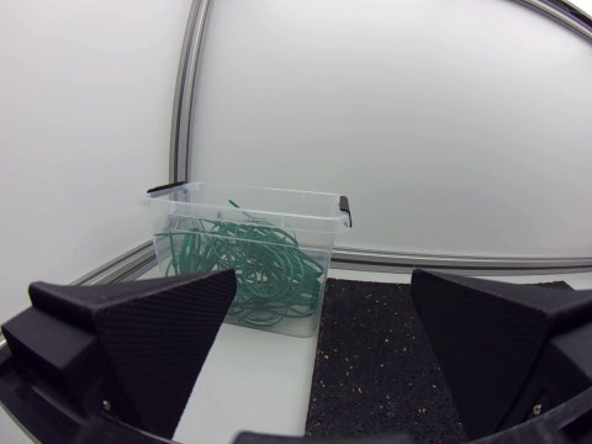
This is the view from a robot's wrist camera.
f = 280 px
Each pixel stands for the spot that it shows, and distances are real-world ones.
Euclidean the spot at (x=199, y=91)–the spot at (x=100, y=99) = 29 cm
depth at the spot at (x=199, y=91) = 61 cm
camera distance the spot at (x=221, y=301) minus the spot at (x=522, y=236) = -46 cm
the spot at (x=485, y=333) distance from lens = 6 cm
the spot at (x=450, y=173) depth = 56 cm
